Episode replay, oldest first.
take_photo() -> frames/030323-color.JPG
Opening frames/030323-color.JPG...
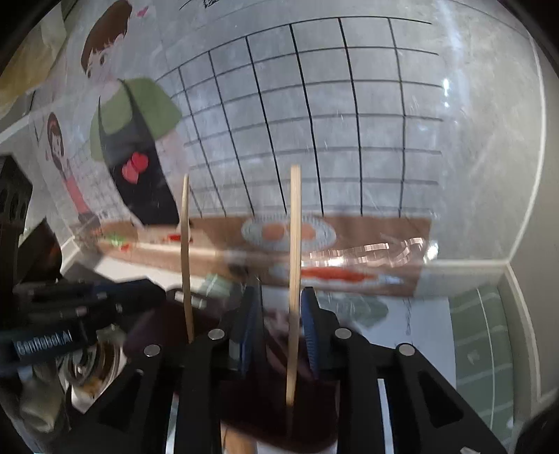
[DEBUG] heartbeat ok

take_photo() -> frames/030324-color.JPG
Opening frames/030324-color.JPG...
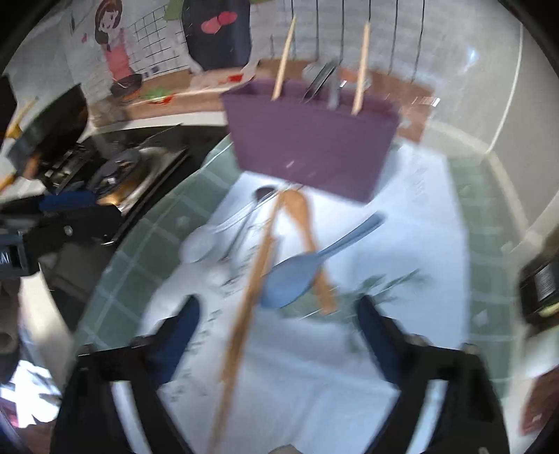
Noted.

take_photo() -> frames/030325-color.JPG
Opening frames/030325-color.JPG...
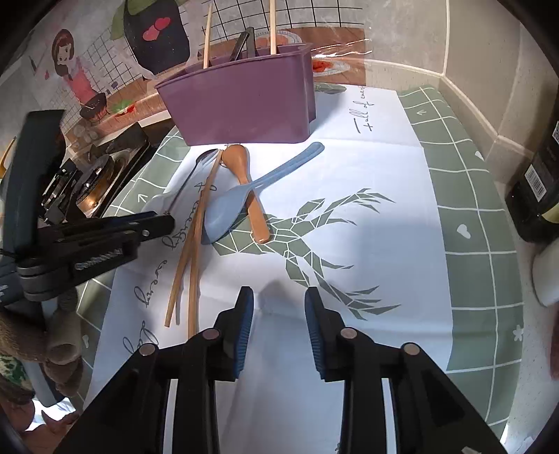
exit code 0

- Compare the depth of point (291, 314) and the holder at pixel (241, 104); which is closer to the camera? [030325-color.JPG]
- Point (291, 314)
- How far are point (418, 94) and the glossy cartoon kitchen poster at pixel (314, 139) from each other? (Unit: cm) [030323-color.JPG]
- 10 cm
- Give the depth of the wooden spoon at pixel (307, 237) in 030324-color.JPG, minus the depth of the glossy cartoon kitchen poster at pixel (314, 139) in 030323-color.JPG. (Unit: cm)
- 3 cm
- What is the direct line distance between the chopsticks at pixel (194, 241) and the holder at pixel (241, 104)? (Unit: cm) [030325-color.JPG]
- 15 cm
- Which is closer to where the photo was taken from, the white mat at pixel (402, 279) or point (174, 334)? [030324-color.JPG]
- Point (174, 334)
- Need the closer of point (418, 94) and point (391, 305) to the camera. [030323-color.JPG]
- Point (418, 94)
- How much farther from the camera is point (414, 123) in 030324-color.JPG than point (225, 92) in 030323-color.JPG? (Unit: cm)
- 11 cm
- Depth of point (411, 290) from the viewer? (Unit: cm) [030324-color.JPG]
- 17 cm
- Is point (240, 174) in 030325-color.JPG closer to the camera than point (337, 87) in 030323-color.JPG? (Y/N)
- N
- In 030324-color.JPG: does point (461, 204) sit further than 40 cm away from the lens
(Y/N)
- N
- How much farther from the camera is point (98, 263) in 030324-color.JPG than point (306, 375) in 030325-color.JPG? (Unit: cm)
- 9 cm
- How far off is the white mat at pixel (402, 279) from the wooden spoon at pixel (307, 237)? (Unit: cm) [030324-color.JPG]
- 10 cm
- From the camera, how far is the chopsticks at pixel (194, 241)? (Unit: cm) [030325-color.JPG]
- 17 cm
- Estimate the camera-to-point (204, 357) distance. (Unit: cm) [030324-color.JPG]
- 15 cm
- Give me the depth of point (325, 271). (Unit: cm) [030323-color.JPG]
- 26 cm
